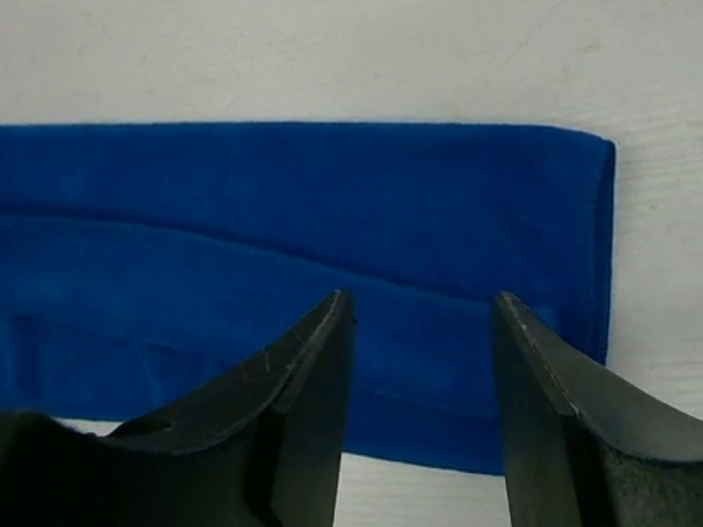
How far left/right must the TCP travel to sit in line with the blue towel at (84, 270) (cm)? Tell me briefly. 15.9 cm left.
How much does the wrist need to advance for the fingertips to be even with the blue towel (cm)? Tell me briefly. Approx. 9.5 cm.
